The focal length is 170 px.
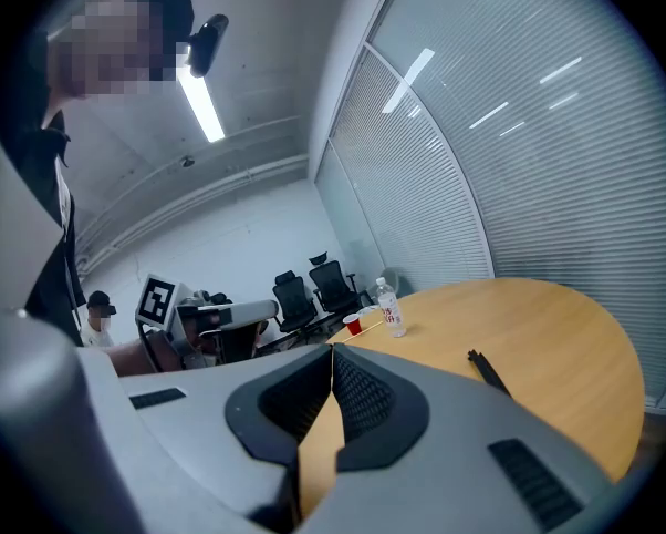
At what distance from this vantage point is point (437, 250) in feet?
3.379

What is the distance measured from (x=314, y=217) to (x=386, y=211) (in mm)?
1781

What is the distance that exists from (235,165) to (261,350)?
326.2 cm

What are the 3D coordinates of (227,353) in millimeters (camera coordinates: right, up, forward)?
(-162, -133, 216)

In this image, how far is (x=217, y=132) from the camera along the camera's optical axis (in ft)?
4.306

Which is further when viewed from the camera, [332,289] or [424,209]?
[332,289]

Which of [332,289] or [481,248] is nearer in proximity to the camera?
[481,248]

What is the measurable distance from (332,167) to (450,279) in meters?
1.790

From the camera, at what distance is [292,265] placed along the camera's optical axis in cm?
283.0

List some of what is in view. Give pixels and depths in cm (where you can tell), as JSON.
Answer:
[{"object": "red cup", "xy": [352, 326], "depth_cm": 70.9}, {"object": "black strip", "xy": [489, 371]}]

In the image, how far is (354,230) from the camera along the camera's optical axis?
2056 mm

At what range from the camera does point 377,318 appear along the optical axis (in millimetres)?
784

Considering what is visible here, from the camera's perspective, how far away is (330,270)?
107.08 inches

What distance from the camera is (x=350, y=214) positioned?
6.469 feet

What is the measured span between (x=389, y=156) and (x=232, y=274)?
2.827 m

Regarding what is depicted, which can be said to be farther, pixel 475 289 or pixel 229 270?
pixel 229 270

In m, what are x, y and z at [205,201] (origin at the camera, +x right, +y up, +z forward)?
(-2.074, 1.054, 2.217)

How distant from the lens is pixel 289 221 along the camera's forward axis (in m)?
2.827
